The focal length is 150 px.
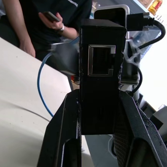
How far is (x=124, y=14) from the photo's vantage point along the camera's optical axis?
18.4 centimetres

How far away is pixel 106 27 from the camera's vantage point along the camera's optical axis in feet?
0.248

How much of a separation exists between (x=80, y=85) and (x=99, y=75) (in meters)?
0.011

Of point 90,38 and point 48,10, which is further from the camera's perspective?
point 48,10

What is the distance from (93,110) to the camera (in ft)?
0.274

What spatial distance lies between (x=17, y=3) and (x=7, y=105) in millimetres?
712

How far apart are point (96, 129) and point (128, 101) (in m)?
0.024

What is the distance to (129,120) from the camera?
2.64 inches

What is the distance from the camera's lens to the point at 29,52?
0.827 metres

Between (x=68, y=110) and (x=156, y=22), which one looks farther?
(x=156, y=22)

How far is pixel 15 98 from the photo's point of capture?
0.360m

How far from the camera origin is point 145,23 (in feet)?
0.590

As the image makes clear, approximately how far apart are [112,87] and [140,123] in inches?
0.93

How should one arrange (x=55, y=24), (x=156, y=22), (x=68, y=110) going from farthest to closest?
(x=55, y=24), (x=156, y=22), (x=68, y=110)

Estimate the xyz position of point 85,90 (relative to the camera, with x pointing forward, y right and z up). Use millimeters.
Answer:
(81, 1, -4)

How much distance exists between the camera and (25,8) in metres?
0.868

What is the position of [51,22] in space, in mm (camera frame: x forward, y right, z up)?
(809, -174, 333)
